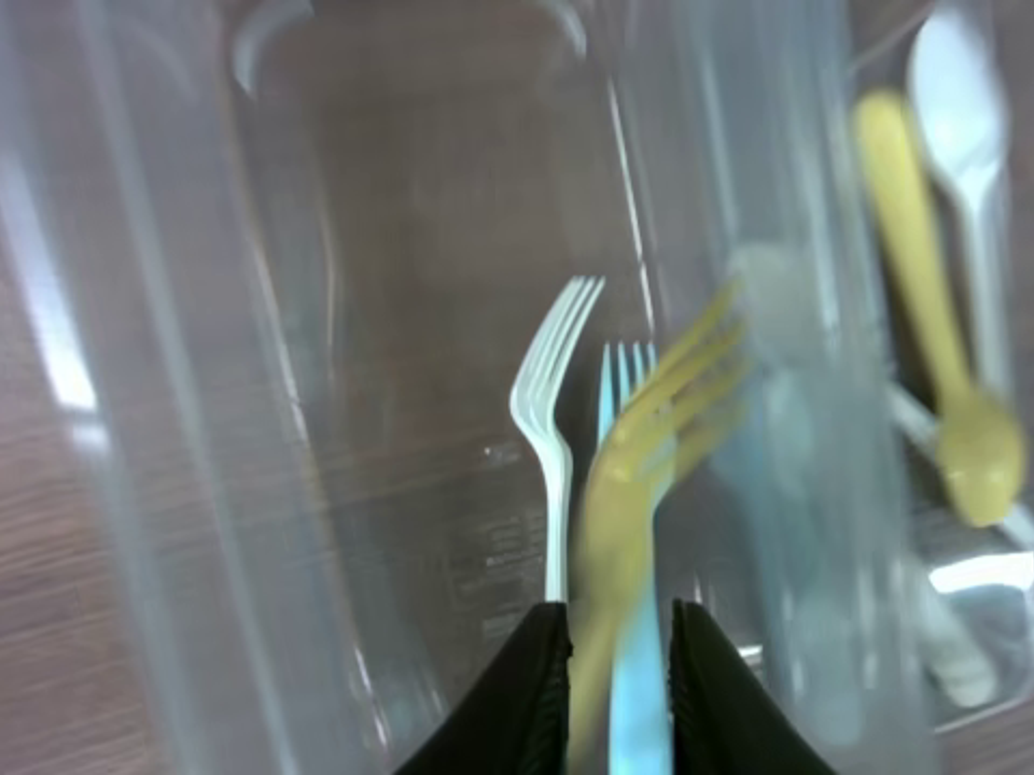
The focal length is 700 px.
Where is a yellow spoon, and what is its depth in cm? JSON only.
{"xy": [981, 444], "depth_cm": 24.7}
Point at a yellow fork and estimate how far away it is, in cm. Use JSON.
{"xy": [683, 410], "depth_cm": 23.1}
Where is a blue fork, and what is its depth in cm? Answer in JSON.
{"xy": [640, 733], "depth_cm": 22.9}
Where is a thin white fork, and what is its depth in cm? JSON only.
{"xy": [535, 388], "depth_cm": 22.3}
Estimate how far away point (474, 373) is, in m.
0.22
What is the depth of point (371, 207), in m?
0.21
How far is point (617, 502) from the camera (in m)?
0.23
